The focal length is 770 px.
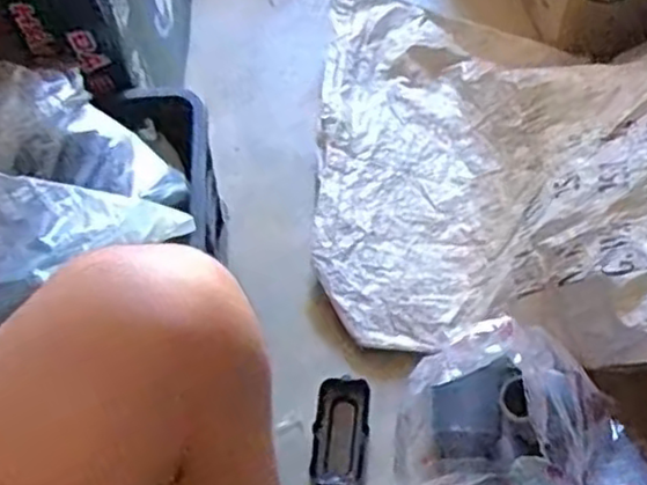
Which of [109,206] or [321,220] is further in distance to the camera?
[321,220]

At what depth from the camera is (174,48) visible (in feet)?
3.232

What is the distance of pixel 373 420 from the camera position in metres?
0.762

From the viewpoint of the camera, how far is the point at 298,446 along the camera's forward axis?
0.776m

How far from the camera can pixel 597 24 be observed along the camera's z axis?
100.7cm

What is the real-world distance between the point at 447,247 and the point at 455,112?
21.1 cm

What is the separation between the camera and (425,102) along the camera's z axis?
3.316ft

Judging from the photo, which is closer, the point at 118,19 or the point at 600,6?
the point at 118,19

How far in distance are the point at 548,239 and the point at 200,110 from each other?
1.234ft

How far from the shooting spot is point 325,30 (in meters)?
1.046

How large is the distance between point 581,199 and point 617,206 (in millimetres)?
38

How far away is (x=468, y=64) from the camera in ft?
3.377

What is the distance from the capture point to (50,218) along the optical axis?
0.645m

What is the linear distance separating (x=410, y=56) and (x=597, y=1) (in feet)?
0.835

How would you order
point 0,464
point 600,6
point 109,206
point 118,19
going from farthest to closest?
point 600,6
point 118,19
point 109,206
point 0,464

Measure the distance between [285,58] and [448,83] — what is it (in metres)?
0.237

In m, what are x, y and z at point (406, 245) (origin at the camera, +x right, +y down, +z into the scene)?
(0.096, 0.004, 0.878)

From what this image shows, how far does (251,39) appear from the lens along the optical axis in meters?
1.121

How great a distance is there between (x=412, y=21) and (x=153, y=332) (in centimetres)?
76.9

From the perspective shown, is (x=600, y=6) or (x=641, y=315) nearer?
(x=641, y=315)

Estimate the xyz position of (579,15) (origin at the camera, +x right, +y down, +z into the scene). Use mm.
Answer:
(339, -301, 998)

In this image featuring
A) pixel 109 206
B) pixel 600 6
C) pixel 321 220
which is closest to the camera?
pixel 109 206

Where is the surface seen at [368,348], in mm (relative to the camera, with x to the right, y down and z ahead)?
(49, 114, 821)
